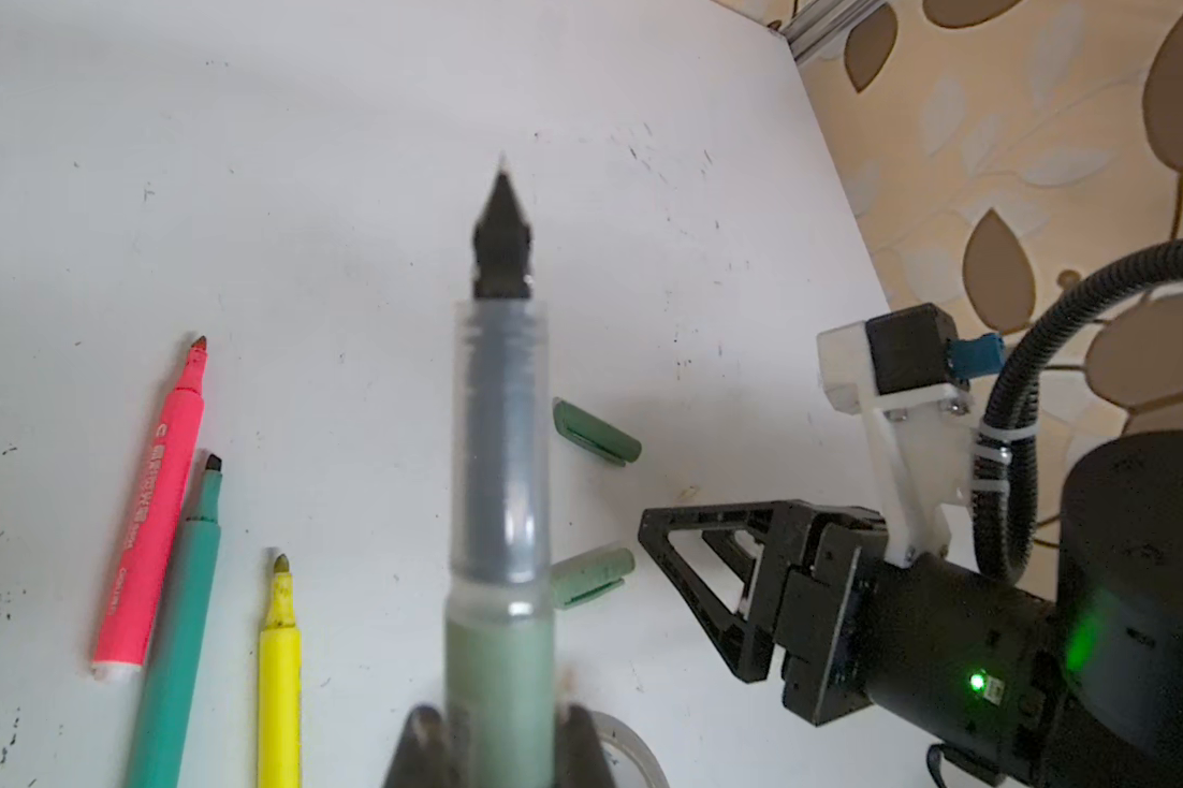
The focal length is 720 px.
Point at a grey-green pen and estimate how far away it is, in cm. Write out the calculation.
Location: (497, 612)
Edges: (452, 580), (548, 578)
Size in pixels = sqrt((548 - 452)^2 + (580 - 578)^2) = 96 px
Physical size ≈ 1.0 cm
Depth = focal length * physical size / size in pixels = 720 * 1.0 / 96 = 7.5 cm
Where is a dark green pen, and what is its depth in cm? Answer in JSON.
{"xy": [190, 580], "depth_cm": 25.7}
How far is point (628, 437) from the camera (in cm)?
41.5
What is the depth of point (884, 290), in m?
0.777
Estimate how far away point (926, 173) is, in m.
0.747
